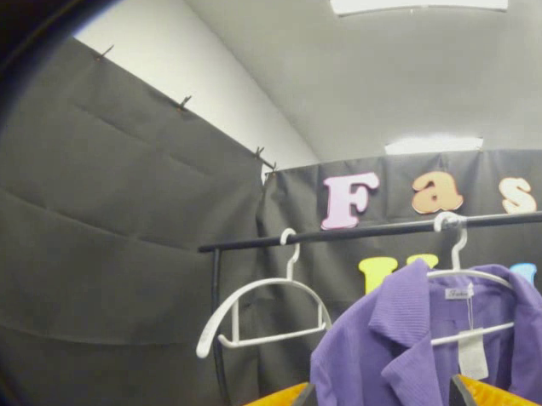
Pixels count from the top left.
The spot at x=348, y=381 appears at a camera distance of 0.7 ft.
The estimated depth of the spot at x=301, y=275 from the camera is 3.9 ft.
The spot at x=326, y=219 sits 4.2 ft from the camera.
Measured from the camera, the spot at x=377, y=179 is 4.1 ft away.
From the viewpoint of this photo, the spot at x=227, y=219 is 4.3 ft away.
The distance between the lens and the spot at x=541, y=67 is 4.0 ft.
